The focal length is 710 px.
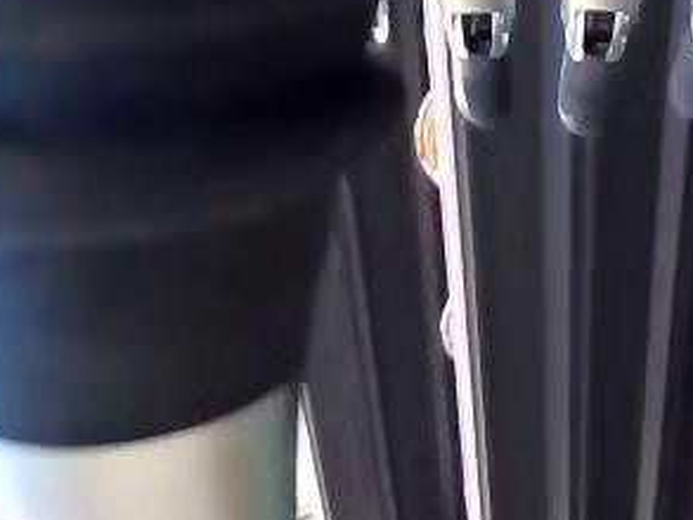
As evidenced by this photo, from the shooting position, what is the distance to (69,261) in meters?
0.060

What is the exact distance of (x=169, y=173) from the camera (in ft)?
0.188

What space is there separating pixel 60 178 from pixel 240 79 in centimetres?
1.5

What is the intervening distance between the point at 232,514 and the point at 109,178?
1.61 inches

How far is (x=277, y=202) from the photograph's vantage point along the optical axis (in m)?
0.063

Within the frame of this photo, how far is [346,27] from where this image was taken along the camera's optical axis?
0.061 meters

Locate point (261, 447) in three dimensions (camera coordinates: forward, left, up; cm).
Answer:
(8.0, 0.9, -2.0)

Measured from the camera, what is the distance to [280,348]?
77 millimetres

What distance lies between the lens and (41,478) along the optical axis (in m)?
0.075

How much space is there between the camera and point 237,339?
0.072 metres

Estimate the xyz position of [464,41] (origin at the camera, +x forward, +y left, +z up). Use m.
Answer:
(0.168, -0.028, 0.052)

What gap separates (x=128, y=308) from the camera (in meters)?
0.064

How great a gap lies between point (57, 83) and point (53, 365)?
2.6 cm

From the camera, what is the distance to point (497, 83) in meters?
0.193

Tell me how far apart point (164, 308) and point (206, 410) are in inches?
0.51

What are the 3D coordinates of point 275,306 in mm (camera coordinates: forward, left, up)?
(73, 7, -5)
